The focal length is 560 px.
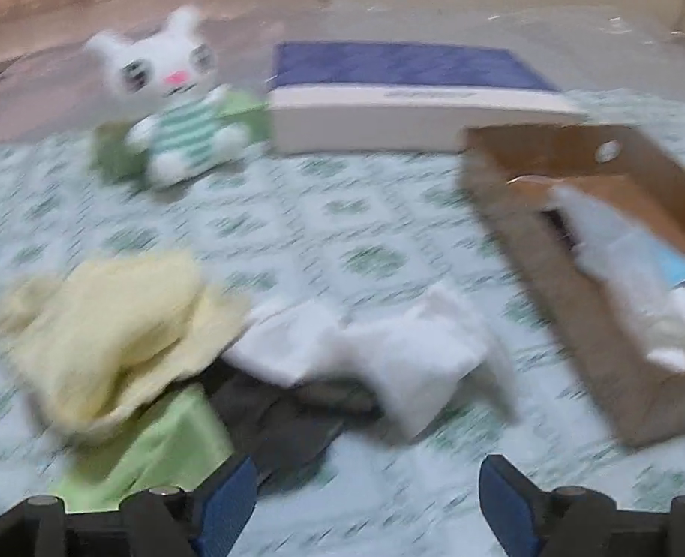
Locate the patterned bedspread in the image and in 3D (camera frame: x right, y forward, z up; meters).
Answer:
(384,244), at (0.035, 0.469, 0.029)

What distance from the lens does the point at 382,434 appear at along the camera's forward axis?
317mm

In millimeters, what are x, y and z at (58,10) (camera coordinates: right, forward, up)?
(-1001, 1629, 960)

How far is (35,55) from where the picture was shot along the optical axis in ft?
3.48

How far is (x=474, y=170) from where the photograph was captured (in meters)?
0.51

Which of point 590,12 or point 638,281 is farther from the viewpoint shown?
point 590,12

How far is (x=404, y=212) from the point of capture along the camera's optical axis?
51.1 centimetres

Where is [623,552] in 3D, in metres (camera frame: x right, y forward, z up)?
(0.049, 0.080, -0.047)

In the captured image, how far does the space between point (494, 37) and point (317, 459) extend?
105.6cm

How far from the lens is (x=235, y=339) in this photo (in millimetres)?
291

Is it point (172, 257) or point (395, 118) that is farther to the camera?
point (395, 118)

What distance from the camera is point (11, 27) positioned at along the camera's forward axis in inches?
59.37

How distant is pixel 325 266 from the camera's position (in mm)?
444

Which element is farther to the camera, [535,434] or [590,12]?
[590,12]

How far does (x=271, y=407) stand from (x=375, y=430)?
0.234 feet

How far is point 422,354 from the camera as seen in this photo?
0.966 feet

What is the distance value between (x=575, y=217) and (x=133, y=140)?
1.319 feet

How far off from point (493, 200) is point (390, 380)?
244 mm
